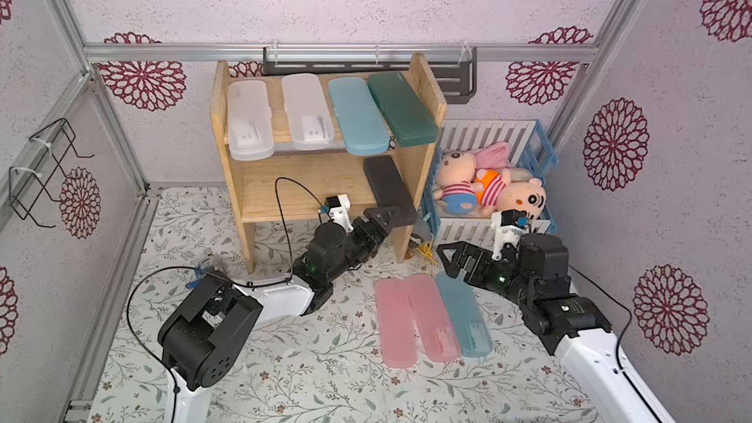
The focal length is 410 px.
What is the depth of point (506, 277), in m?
0.663
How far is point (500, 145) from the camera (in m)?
1.133
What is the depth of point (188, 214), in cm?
117.7
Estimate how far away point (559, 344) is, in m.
0.544
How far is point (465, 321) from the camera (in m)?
0.942
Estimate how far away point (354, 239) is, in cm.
79.7
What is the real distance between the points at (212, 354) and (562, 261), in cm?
49.6
